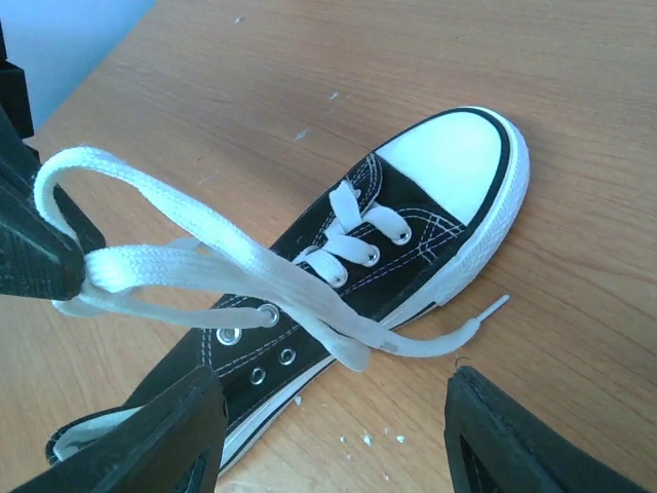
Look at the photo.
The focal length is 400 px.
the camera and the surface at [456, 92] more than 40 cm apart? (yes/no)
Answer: no
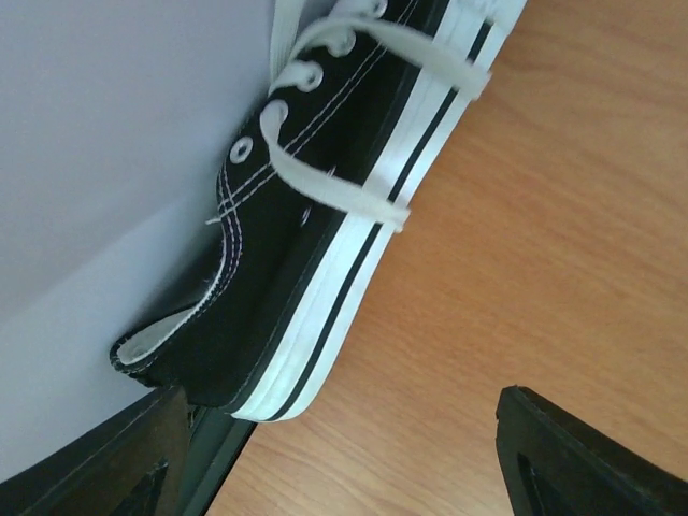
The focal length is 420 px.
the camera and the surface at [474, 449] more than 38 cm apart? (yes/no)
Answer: no
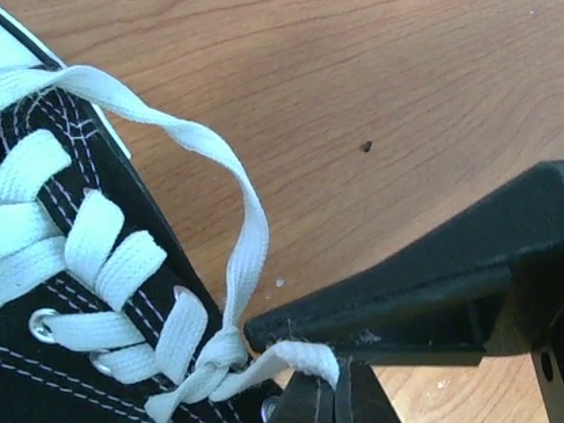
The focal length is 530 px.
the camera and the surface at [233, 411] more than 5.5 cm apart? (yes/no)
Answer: yes
